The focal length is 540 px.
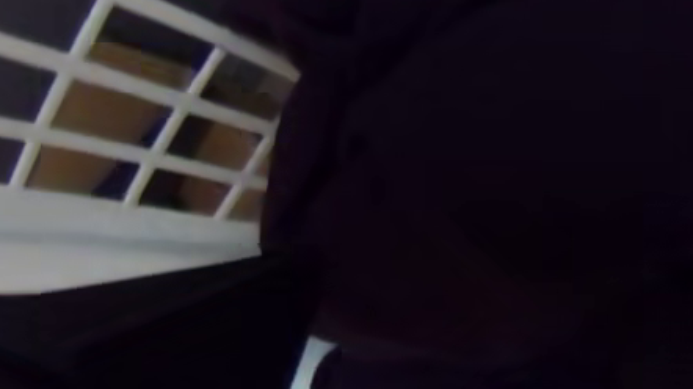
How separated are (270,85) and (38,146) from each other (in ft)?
0.253

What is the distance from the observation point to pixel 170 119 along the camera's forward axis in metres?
0.154

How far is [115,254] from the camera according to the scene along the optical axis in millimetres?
170

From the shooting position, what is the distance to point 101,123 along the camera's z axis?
0.138 m

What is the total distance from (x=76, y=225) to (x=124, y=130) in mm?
35

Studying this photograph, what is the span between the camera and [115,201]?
0.528ft

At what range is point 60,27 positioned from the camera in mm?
110

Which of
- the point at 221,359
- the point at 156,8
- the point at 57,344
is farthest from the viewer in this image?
the point at 156,8

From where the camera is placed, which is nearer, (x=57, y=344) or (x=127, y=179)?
(x=57, y=344)

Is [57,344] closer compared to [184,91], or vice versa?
[57,344]

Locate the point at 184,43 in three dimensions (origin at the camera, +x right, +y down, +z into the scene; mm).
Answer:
(-45, -39, 139)

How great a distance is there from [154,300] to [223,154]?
0.114 metres

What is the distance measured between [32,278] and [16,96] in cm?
6.4

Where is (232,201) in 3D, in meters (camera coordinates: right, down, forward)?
(-0.042, 0.003, 0.197)

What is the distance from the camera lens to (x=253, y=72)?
164 mm

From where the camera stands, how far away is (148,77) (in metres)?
0.140

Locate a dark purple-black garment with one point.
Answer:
(681, 99)

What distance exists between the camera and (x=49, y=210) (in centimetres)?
14.3
